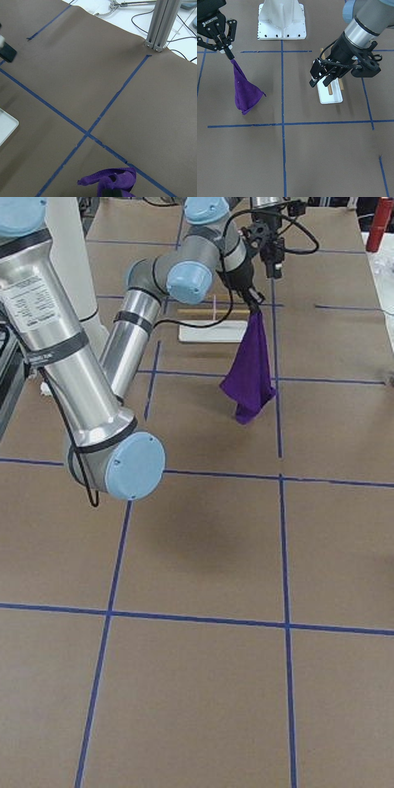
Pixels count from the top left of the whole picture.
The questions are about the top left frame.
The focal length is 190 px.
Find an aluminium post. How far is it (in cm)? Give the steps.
Position in the image: (161, 24)
Opposite edges: (151, 19), (172, 26)
Span in the image = √((172 − 151)² + (26 − 19)²) = 22 px
True span ≈ 6.4 cm
Depth = focal length × true span / span in the image = 190 × 6.4 / 22 = 55.3 cm
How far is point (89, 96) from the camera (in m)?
0.59
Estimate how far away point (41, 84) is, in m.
0.62
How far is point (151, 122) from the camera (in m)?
0.54
